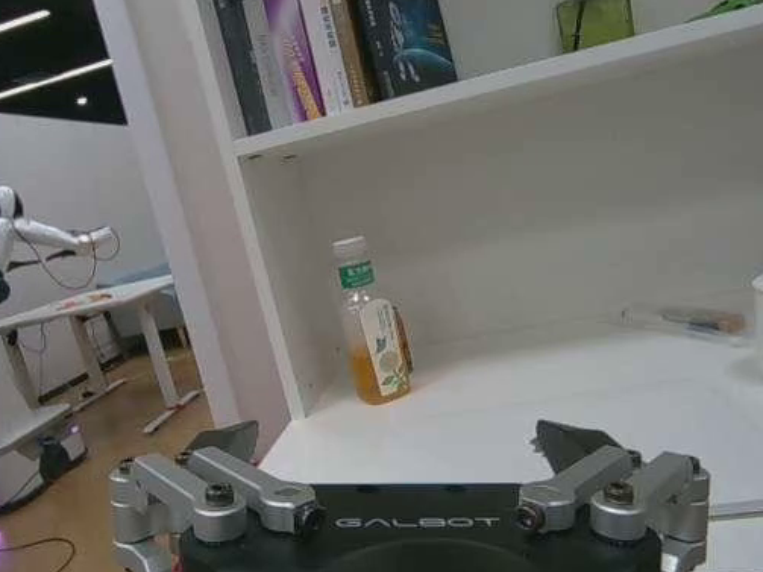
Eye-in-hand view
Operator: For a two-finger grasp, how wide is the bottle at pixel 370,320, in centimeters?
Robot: about 6.3 centimeters
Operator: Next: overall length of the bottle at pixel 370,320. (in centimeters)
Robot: about 19.7 centimeters
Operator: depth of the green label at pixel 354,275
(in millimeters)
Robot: about 697 millimeters
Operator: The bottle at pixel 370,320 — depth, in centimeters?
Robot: about 69.5 centimeters
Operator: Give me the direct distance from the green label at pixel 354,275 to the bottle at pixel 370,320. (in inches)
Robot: about 2.2 inches
